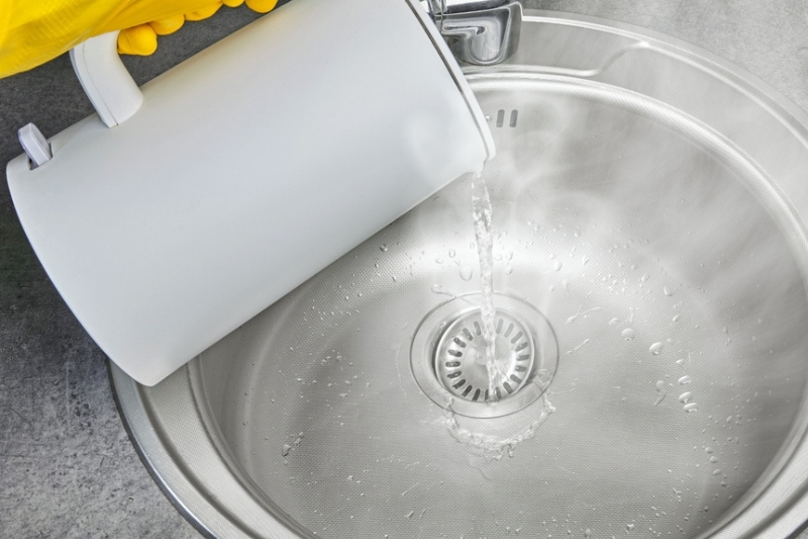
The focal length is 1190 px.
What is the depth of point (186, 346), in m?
0.748
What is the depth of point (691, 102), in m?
0.898
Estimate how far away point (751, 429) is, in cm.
82.8
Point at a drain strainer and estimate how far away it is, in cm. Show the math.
Pixel: (467, 356)
Endpoints: (410, 357), (558, 355)
Span in the image = √((558 - 410)² + (357 - 355)²) = 148 px
Actual span ≈ 11.3 cm
Depth = focal length · actual span / span in the image = 1190 · 11.3 / 148 = 90.9 cm
